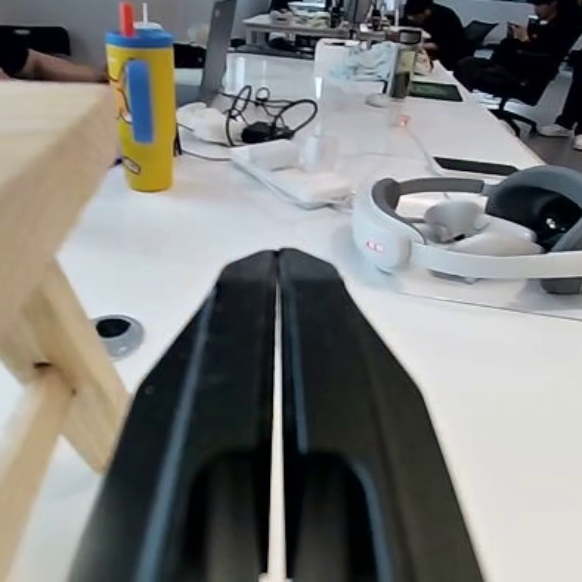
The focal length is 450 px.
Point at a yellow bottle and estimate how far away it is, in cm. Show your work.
Pixel: (142, 56)
Edge pixels: (138, 31), (151, 190)
Span in pixels = √((151 - 138)² + (190 - 31)²) = 160 px
Actual span ≈ 20.5 cm
Depth = focal length · actual span / span in pixels = 450 · 20.5 / 160 = 57.7 cm
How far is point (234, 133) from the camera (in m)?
0.861
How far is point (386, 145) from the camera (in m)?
0.907
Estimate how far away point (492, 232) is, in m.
0.538
